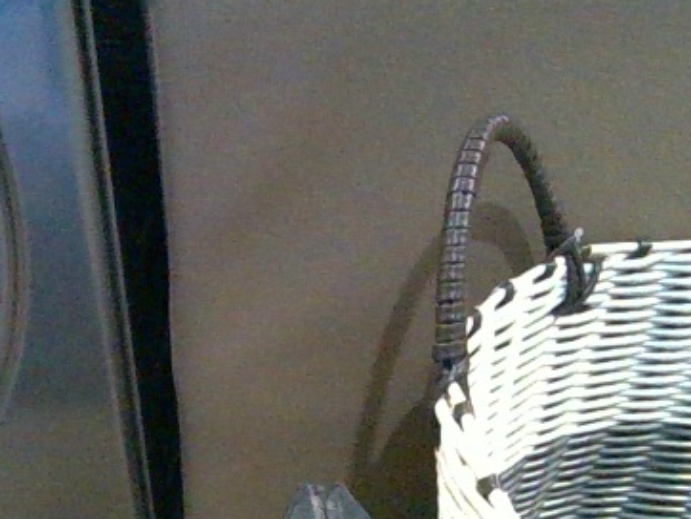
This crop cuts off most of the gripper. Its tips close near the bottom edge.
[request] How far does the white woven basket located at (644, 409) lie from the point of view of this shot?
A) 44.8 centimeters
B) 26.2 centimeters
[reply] A)
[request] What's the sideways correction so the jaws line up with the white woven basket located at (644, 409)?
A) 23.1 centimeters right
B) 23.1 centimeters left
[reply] A)
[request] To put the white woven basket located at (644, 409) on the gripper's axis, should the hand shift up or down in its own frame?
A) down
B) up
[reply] A)
